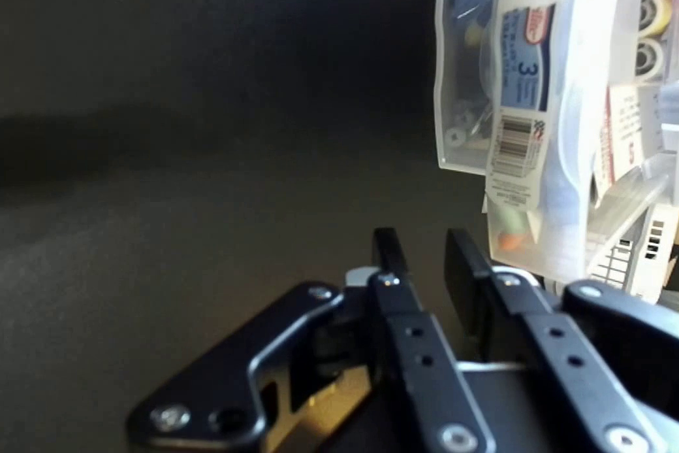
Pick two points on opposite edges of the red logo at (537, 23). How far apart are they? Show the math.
Real size ≈ 1.3 cm
Opposite edges: (535, 43), (539, 8)
Size in pixels = √((539 - 535)² + (43 - 8)²) = 35 px
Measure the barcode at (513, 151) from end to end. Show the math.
Real size ≈ 2.4 cm
Opposite edges: (509, 174), (519, 118)
Size in pixels = √((519 - 509)² + (174 - 118)²) = 57 px
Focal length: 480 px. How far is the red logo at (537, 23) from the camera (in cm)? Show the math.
Depth = focal length · real size / size in pixels = 480 · 1.3 / 35 = 17.8 cm
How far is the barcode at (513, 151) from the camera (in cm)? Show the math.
Depth = focal length · real size / size in pixels = 480 · 2.4 / 57 = 20.2 cm
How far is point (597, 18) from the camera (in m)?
0.180
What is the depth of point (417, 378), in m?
0.084
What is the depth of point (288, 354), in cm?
10.6
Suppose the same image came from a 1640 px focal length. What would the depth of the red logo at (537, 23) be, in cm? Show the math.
Depth = focal length · real size / size in pixels = 1640 · 1.3 / 35 = 60.9 cm
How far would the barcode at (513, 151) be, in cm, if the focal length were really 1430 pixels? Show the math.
Depth = focal length · real size / size in pixels = 1430 · 2.4 / 57 = 60.2 cm
